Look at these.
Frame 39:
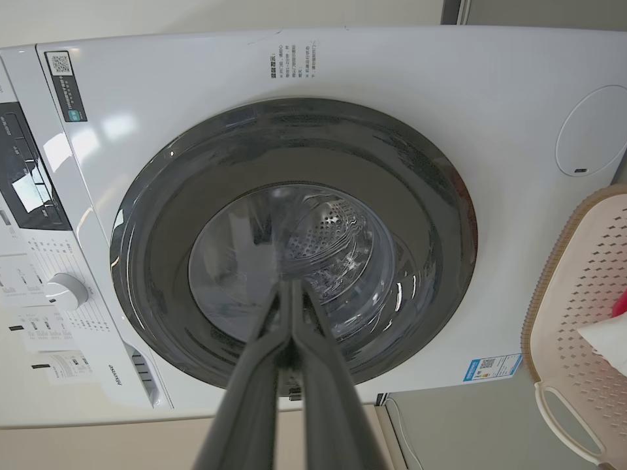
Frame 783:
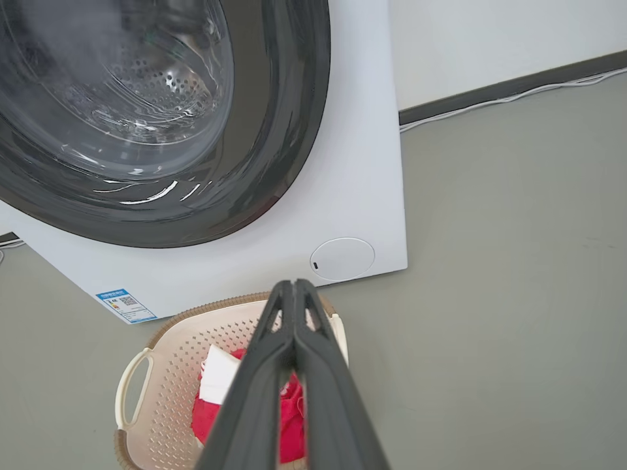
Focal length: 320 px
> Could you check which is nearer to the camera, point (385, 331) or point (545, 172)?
point (385, 331)
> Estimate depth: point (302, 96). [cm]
32.0 cm
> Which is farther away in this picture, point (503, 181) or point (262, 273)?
point (503, 181)
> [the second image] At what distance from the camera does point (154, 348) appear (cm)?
47.3 cm
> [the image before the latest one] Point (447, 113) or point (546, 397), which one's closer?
point (447, 113)
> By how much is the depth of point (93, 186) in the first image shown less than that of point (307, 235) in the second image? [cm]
14.6 cm
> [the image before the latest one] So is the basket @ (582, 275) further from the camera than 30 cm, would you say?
yes
